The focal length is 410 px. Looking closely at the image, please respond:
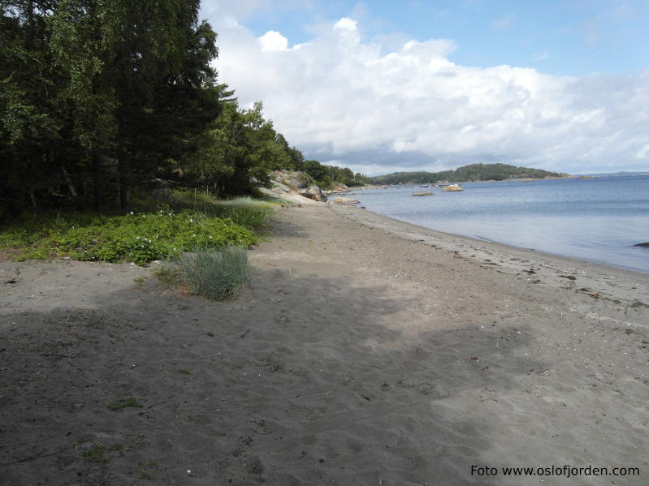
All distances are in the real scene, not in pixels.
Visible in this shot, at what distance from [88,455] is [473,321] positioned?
5.46 metres

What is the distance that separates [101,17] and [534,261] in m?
13.4

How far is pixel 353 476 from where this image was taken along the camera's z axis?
2.91 m

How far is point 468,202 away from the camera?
178 feet

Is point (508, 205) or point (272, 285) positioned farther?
point (508, 205)

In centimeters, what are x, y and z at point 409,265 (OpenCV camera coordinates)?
(223, 59, 1059)

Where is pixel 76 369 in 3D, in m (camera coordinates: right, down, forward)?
(-2.47, 1.27, 4.06)

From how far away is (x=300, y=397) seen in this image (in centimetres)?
400

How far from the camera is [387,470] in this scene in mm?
2989

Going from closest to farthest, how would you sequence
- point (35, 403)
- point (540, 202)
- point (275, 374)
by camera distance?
point (35, 403)
point (275, 374)
point (540, 202)

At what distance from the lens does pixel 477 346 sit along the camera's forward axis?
552cm

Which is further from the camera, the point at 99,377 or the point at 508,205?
the point at 508,205

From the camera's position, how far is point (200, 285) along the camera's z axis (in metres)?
6.82

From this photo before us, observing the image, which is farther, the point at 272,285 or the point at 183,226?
the point at 183,226

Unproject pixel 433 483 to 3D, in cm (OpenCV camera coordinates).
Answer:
(78, 173, 291)

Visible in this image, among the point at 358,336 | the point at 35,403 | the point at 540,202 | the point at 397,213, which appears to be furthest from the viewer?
the point at 540,202

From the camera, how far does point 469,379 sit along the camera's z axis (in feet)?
15.1

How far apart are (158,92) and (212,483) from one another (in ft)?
41.6

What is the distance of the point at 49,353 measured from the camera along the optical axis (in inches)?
170

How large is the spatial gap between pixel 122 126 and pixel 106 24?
3.55m

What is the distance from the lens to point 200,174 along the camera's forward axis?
15.8m

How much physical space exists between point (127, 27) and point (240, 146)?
20.5 meters

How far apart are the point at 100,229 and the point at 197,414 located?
7.70m
